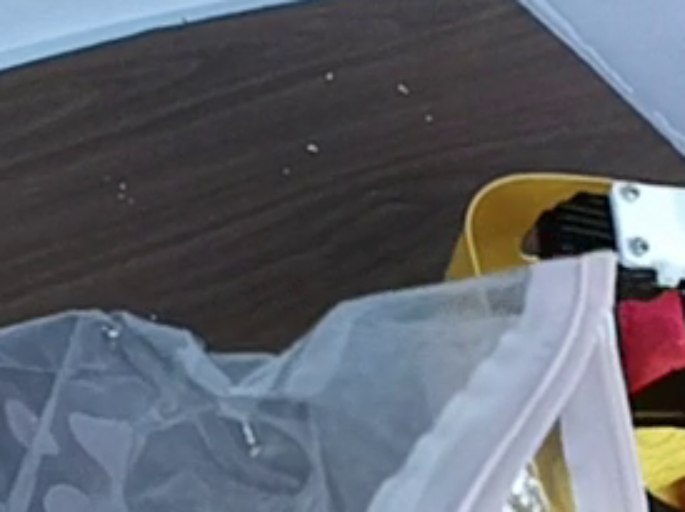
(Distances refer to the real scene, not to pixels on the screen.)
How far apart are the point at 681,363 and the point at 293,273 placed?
9.75 inches

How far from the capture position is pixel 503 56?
728 millimetres

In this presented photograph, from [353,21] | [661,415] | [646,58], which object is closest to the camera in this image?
[661,415]

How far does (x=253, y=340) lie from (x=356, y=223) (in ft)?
0.39

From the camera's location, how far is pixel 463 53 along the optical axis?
713 millimetres

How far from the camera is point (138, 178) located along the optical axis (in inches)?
20.67

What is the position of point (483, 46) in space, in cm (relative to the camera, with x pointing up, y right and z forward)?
(18.9, 12.3, 72.9)

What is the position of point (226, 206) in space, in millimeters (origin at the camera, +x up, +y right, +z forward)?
(32, -73, 528)

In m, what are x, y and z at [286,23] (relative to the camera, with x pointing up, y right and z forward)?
(0.191, -0.047, 0.674)

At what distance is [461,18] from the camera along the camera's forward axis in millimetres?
753

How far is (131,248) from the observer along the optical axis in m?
0.49

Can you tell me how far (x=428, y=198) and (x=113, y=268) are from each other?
0.22 m

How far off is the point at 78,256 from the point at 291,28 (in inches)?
11.46

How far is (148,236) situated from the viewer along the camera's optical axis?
19.53 inches

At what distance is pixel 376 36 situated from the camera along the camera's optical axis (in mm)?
695

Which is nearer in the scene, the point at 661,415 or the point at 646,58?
the point at 661,415

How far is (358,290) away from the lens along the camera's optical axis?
509 millimetres

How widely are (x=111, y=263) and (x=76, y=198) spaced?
0.06 metres

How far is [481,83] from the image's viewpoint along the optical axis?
0.69 m

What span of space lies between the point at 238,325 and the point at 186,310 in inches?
1.22

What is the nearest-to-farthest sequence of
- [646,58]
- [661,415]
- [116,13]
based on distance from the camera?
[661,415]
[116,13]
[646,58]

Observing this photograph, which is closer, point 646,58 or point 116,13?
point 116,13

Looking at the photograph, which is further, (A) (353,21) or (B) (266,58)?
(A) (353,21)
